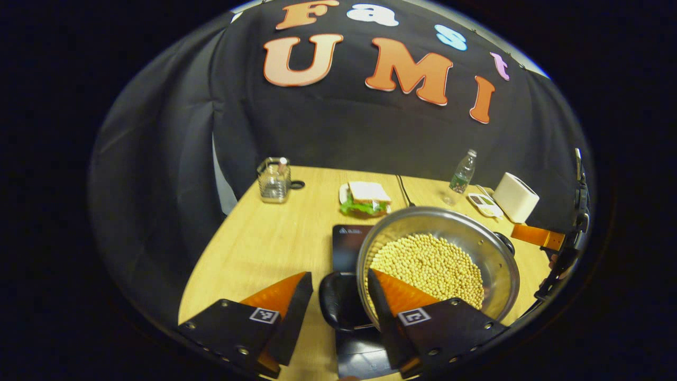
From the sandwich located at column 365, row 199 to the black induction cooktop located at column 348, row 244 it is 18.1 centimeters.
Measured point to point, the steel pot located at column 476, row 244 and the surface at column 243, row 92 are 100.2 centimeters apart.
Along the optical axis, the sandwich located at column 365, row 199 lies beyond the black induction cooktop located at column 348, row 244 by 15.4 centimeters.
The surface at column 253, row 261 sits 26.0 centimeters from the camera.
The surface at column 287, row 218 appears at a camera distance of 38.9 centimeters.
